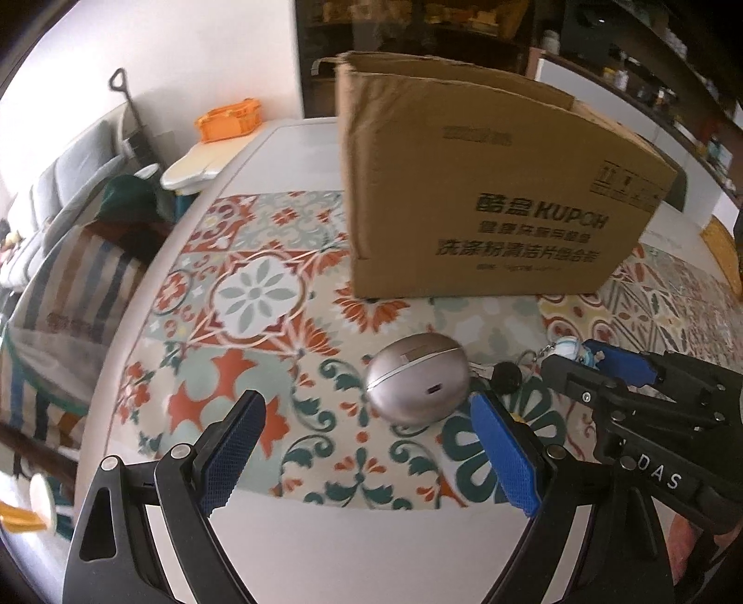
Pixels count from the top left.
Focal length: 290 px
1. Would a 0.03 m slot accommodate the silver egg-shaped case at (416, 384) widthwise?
No
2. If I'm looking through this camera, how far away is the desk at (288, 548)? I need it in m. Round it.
Somewhere near 0.11 m.
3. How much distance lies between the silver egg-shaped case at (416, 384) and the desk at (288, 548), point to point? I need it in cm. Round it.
Around 12 cm, point to point.
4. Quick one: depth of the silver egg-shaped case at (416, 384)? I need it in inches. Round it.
Depth: 6 in.
